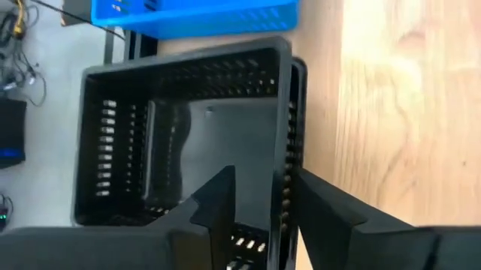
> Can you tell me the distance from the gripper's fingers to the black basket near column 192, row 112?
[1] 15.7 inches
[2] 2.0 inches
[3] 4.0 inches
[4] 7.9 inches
3
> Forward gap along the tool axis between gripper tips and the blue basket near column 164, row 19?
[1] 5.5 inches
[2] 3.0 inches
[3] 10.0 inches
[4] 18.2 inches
2
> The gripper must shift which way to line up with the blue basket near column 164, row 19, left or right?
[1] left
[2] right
1
